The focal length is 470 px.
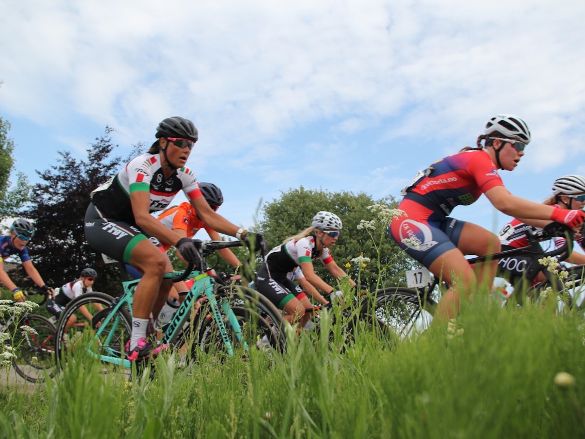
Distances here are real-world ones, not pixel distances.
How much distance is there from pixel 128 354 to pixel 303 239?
10.9ft

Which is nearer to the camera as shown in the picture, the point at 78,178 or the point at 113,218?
the point at 113,218

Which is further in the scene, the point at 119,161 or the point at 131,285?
the point at 119,161

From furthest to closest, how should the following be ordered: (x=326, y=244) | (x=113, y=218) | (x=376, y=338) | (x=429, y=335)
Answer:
(x=326, y=244) > (x=113, y=218) > (x=376, y=338) > (x=429, y=335)

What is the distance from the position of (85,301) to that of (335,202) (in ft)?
105

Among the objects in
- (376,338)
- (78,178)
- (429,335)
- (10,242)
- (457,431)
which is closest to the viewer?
(457,431)

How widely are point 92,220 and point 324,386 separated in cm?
448

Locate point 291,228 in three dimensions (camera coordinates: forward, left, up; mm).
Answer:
(34782, 80, -646)

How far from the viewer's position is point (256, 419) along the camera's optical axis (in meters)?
1.29

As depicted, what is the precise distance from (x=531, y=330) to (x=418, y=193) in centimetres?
375

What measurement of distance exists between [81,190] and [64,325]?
23615 millimetres

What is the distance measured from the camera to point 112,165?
29739mm

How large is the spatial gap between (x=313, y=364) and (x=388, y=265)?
121cm

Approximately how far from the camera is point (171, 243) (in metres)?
4.66

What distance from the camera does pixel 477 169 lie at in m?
4.31

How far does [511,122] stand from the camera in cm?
472

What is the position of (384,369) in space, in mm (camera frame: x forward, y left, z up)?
(1310, -253, -416)

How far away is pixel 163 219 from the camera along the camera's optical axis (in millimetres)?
7017

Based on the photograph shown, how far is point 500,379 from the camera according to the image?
827 mm

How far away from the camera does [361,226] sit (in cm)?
328

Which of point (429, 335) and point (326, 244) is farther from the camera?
point (326, 244)

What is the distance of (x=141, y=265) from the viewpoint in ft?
15.0

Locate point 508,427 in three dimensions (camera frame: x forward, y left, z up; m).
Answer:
(0.90, -0.41, -0.40)
